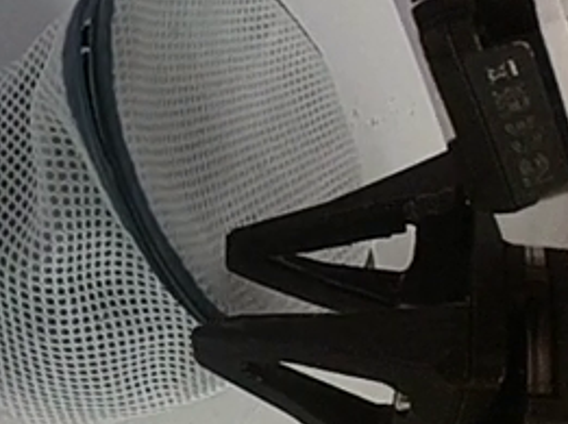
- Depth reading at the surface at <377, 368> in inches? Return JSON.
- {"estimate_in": 7.1}
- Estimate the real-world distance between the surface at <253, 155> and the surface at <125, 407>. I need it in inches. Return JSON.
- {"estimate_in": 4.2}
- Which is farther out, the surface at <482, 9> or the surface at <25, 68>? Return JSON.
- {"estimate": "surface at <25, 68>"}
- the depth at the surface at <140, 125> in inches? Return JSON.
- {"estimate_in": 8.7}
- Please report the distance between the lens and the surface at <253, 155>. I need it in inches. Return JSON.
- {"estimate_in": 10.9}
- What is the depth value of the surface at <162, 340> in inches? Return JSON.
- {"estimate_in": 9.9}
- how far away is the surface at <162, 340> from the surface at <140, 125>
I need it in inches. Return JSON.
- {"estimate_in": 3.0}
